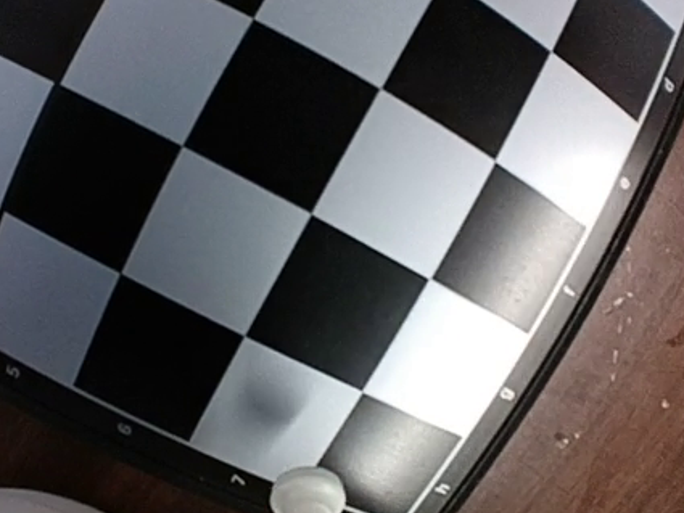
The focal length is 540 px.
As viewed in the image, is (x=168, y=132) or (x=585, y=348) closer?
(x=168, y=132)

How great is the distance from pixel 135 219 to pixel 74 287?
22 mm

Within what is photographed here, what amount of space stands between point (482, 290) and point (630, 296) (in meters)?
0.064

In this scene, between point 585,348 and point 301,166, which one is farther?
point 585,348

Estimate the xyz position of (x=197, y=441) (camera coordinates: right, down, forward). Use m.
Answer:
(-0.035, 0.045, 0.124)

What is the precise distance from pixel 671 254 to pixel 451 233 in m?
0.088

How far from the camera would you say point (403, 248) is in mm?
123

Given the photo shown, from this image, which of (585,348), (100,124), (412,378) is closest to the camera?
(100,124)

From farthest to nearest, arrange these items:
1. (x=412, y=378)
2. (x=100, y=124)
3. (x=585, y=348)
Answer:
1. (x=585, y=348)
2. (x=412, y=378)
3. (x=100, y=124)

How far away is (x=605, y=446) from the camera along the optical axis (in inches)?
6.51

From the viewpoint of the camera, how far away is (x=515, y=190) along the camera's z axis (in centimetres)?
12.4

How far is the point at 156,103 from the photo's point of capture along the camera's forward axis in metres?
0.108

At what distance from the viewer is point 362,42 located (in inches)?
4.43

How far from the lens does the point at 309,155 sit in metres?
0.116

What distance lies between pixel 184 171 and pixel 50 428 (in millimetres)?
86

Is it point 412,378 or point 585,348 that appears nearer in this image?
point 412,378

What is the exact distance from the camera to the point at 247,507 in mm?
130

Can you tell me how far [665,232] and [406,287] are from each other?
0.310ft

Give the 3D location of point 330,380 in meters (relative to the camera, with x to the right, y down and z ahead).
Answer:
(-0.003, 0.029, 0.126)

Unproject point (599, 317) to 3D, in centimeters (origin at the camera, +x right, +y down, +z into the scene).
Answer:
(8.0, 1.8, 15.4)

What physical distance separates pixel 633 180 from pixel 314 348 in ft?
0.308

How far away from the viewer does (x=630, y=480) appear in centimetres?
17.1

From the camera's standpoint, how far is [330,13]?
0.361ft
